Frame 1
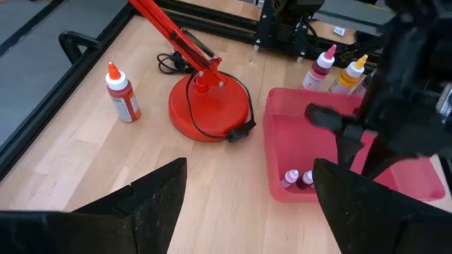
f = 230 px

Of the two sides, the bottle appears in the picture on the left.
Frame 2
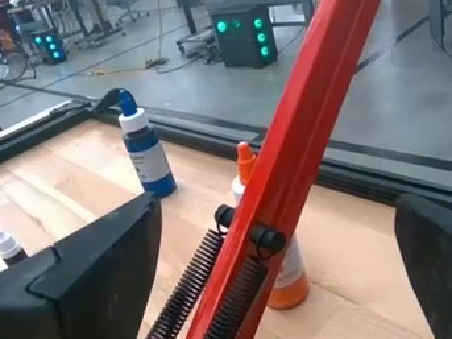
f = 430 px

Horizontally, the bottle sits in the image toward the left.
